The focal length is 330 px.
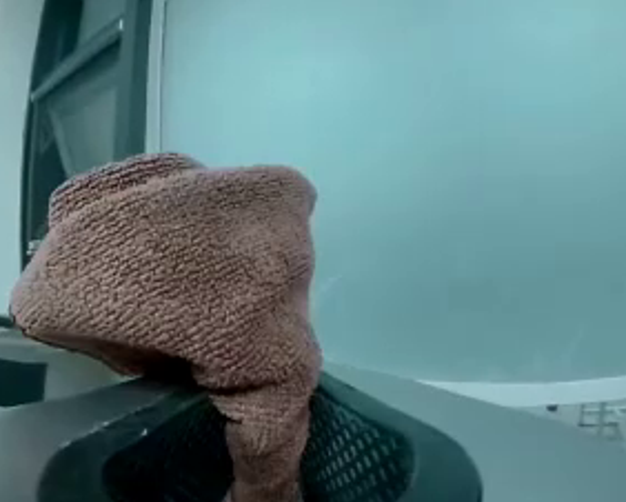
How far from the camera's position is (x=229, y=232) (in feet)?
0.24

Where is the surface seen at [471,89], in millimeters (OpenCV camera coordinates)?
(315, -300, 578)

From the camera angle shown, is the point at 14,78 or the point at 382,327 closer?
the point at 382,327

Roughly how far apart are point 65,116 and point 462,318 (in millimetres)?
1580

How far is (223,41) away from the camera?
2.656ft

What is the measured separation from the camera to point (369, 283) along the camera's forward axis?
0.72 metres

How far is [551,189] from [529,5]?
36.1cm

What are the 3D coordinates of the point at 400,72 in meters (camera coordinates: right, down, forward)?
(0.190, -0.364, 0.630)

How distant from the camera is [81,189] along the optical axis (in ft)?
0.22

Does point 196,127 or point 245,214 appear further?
point 196,127

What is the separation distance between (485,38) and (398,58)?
18.0cm

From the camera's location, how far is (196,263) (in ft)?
0.23

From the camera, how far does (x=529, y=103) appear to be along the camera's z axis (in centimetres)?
53.8

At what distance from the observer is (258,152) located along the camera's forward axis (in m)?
0.80

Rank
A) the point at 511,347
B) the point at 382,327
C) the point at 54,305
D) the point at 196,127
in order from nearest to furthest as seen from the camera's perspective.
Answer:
the point at 54,305 < the point at 511,347 < the point at 382,327 < the point at 196,127

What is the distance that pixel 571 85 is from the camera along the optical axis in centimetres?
49.9

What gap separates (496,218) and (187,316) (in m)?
0.65

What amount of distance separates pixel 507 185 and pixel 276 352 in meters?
0.64

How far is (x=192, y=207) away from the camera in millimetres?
70

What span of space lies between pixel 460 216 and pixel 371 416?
2.014 feet

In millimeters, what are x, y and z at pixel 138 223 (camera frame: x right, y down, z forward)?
(-36, -5, 63)

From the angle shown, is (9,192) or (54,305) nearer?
(54,305)

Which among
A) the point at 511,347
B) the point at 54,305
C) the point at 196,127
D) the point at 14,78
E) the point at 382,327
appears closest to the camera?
the point at 54,305
